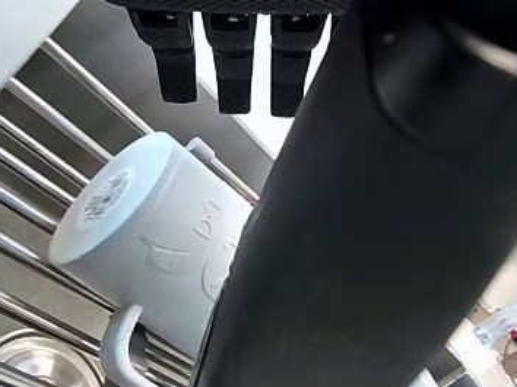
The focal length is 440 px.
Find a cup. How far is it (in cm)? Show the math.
Location: (154, 234)
Endpoints: (117, 304), (209, 170)
Apparent span = √((209 − 117)² + (304 − 170)²) = 163 px
Physical span ≈ 6.7 cm
Distance from the camera = focal length × physical span ÷ apparent span = 440 × 6.7 ÷ 163 = 18.1 cm
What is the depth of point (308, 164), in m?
0.053
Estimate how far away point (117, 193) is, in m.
0.192
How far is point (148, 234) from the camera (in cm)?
17.5
